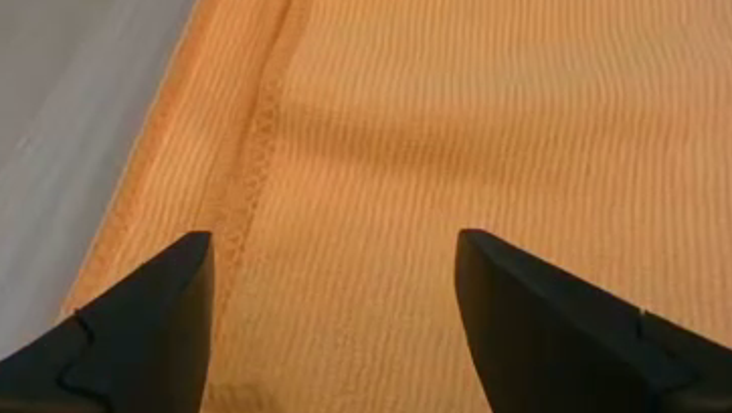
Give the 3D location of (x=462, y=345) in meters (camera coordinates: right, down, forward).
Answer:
(0.019, 0.028, 0.139)

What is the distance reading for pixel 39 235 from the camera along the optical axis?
5.91 inches

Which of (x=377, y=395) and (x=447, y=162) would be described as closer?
(x=377, y=395)

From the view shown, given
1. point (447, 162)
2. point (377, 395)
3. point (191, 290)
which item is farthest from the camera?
point (447, 162)

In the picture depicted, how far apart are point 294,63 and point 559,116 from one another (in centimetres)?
6.4

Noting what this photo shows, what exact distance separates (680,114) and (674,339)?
0.10 m

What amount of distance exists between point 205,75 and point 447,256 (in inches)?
3.06

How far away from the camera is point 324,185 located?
150 mm

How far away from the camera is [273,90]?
0.520ft

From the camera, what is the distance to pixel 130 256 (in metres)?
0.15

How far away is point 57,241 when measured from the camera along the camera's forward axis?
0.15 metres

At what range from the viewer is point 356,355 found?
0.447 feet

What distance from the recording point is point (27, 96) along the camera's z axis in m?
0.17

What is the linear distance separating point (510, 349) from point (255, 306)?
64mm

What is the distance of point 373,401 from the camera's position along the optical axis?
0.13 m

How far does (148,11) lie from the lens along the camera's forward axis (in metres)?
0.18

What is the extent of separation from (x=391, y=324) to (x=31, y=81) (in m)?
0.12

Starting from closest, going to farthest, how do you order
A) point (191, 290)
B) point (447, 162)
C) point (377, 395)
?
point (191, 290), point (377, 395), point (447, 162)

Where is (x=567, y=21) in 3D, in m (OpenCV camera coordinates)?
(0.052, -0.048, 0.174)

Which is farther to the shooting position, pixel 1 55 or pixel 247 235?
pixel 1 55

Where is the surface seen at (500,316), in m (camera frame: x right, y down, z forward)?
(0.018, 0.015, 0.094)

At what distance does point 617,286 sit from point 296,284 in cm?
6.7

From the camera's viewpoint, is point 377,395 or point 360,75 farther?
point 360,75
